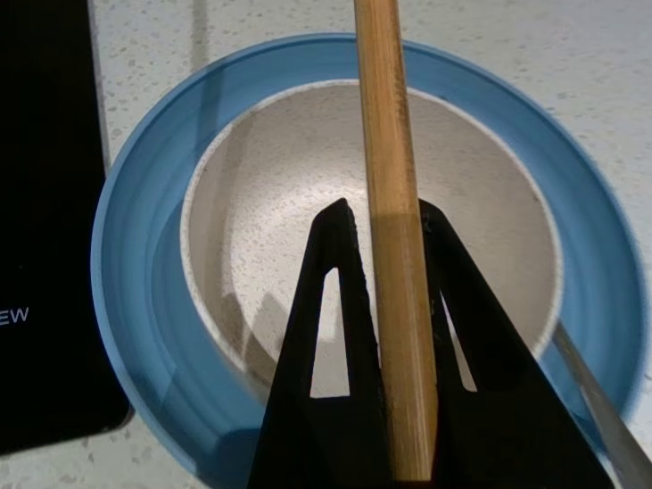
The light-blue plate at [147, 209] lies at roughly 21.0 centimeters from the camera.
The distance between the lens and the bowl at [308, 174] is 22.0 centimeters.
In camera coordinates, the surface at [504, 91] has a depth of 25.3 centimeters.
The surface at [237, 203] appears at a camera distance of 21.0 centimeters.
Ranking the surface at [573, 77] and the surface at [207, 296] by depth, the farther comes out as the surface at [573, 77].
